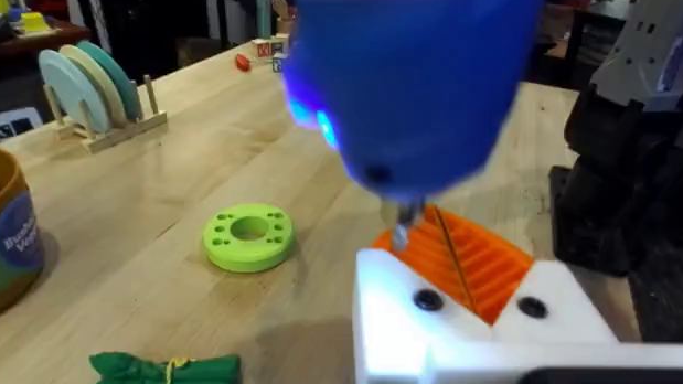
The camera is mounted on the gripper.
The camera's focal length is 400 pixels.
How far away does pixel 129,305 sit from the point where this was shot? A rough figure will do. Write numbers in words.
Thirty-four centimetres.
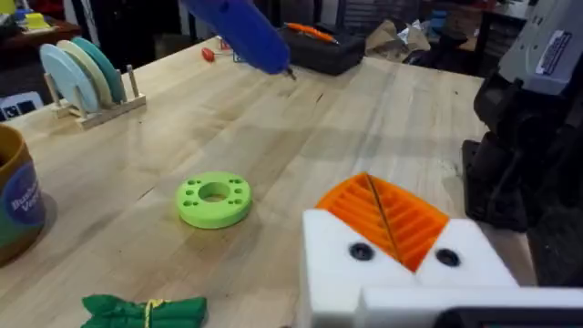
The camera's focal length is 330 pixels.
How far away does pixel 177,220 sit from the point where this was shot? A rough figure will do. Write numbers in words.
Thirty-eight centimetres.
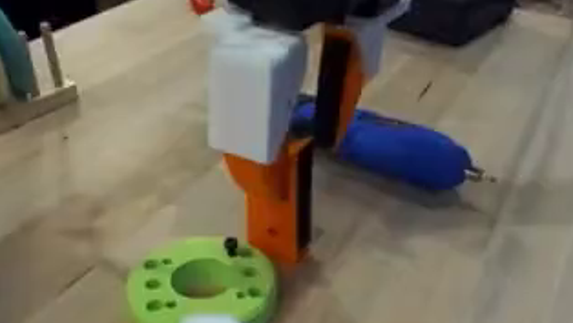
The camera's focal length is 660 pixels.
How far away does pixel 190,61 sit from the point where this was shot? A rough figure will do. Write numbers in words.
Seventy-four centimetres.
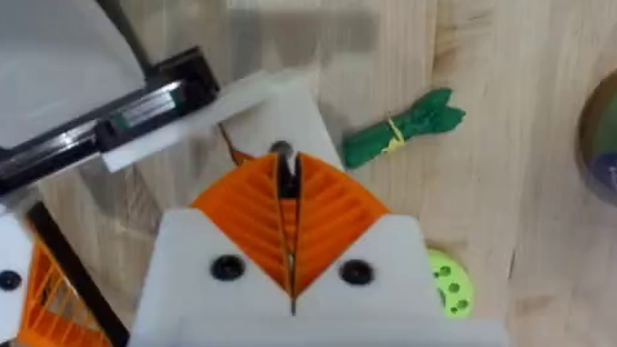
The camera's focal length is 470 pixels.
How far away does pixel 511,263 sit from the point where this was shot? A rough figure will do. Write numbers in words.
Forty-five centimetres.
